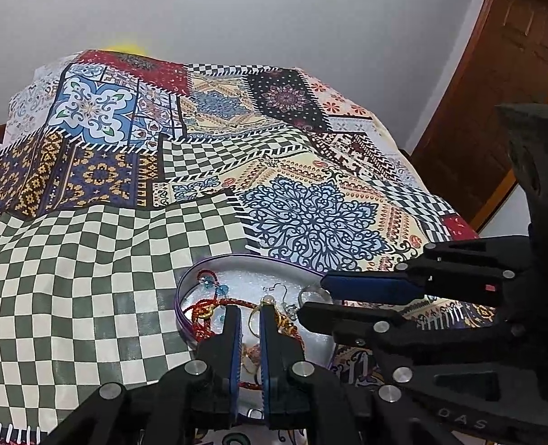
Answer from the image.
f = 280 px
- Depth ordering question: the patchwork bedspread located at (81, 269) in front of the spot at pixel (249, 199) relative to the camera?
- yes
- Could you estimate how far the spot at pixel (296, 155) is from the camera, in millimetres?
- roughly 326 mm
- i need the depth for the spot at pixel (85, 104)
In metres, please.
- roughly 0.298 m
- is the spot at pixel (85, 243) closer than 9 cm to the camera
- no
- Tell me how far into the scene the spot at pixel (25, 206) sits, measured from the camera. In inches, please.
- roughly 7.3 in
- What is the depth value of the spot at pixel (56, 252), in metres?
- roughly 0.153 m
